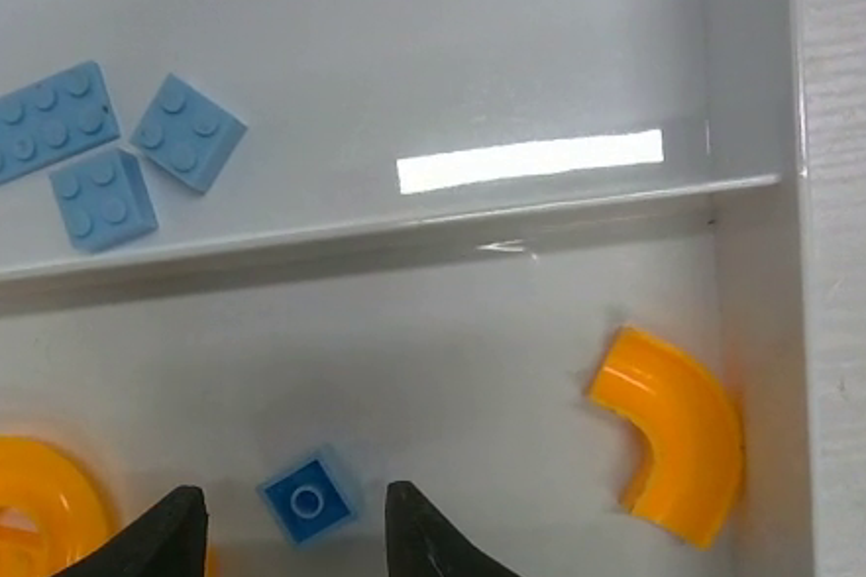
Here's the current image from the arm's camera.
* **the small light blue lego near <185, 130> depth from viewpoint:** 15.1 centimeters
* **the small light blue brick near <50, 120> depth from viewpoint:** 16.1 centimeters
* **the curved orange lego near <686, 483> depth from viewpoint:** 14.6 centimeters
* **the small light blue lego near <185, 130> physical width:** 1.8 centimeters
